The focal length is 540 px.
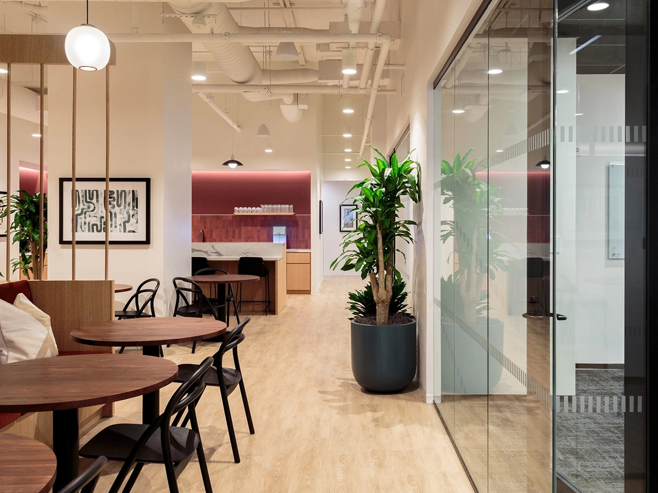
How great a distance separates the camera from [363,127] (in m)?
13.3

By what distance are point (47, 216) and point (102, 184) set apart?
0.87 metres

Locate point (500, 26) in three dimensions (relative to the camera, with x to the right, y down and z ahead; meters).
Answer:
(0.76, -0.97, 2.33)

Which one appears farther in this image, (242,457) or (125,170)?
(125,170)

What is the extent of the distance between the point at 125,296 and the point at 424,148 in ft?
13.7

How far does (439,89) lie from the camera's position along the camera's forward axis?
406cm

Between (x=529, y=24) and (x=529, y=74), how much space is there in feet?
0.63

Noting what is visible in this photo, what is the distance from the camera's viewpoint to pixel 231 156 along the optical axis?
11828 mm

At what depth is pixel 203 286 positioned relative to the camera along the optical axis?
29.6 feet

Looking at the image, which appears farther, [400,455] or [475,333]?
[400,455]

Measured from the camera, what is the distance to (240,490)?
293 cm

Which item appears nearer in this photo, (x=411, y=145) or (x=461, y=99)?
(x=461, y=99)

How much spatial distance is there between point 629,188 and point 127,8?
6.46 m

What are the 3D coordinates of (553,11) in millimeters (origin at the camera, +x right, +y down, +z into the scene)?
(763, -796, 1776)

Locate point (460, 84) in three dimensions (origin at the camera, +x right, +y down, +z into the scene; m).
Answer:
(0.79, -0.97, 3.17)

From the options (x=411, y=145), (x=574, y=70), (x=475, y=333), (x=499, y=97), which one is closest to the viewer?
(x=574, y=70)

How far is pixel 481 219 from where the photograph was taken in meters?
2.72

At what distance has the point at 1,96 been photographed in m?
8.27

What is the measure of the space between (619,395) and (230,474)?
7.58 ft

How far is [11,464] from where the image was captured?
1479mm

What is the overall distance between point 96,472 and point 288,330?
20.5ft

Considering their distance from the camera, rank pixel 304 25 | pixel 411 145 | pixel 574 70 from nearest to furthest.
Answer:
pixel 574 70
pixel 411 145
pixel 304 25

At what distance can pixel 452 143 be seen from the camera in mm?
3494
